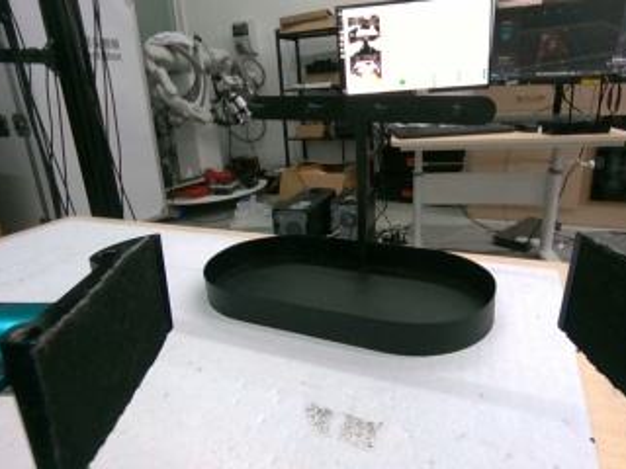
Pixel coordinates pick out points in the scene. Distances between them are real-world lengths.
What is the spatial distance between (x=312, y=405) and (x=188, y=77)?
3071mm

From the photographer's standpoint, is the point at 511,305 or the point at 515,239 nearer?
the point at 511,305

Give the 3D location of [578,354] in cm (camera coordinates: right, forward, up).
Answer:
(20.3, 32.0, -9.2)

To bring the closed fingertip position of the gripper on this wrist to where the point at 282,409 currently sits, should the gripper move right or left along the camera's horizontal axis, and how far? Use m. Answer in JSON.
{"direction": "left", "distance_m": 0.031}

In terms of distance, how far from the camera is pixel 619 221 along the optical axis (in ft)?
7.42

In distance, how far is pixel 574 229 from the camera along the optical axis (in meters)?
2.30

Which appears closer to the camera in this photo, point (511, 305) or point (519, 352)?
point (519, 352)

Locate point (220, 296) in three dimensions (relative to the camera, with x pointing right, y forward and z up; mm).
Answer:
(-87, 401, -58)

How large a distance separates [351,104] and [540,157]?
2283 millimetres

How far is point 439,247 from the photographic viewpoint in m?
2.26

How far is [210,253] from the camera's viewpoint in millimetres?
577

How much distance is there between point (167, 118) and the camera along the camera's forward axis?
9.757ft

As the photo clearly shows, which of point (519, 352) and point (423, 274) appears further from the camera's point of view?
point (423, 274)

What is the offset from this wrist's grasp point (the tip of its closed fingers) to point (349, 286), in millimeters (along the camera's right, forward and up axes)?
(28, 340, -49)

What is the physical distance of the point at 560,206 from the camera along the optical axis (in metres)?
2.36

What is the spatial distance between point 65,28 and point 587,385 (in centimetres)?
151.0

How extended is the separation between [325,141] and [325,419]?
321.5cm

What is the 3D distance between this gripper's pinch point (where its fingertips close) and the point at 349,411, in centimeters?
20.3

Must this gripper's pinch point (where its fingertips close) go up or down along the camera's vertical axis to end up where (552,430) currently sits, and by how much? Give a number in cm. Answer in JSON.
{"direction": "down", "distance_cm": 11.3}

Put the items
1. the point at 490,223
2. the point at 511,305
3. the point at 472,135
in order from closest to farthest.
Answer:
the point at 511,305 → the point at 472,135 → the point at 490,223

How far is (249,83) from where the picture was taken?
332.4cm

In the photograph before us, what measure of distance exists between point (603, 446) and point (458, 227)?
2.42 m

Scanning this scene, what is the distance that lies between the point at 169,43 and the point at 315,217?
72.09 inches

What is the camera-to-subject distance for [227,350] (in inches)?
14.06

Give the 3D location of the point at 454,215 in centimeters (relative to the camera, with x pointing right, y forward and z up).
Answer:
(92.1, 274.8, 12.1)

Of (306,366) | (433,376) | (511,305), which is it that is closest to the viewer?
(433,376)

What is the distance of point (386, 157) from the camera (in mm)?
2919
